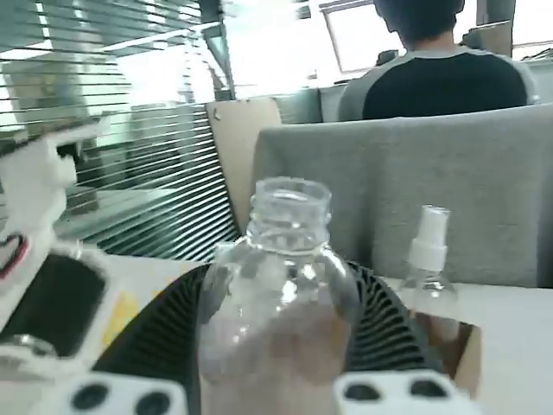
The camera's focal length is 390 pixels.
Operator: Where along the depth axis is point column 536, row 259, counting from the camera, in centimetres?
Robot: about 45.6 cm
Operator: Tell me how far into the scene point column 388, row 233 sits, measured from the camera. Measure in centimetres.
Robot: about 51.7 cm
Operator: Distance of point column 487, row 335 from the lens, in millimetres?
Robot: about 388 mm
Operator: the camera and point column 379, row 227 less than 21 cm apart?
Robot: no
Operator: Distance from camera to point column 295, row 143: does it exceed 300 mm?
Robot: yes
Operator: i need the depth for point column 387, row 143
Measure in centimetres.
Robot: about 48.1 cm
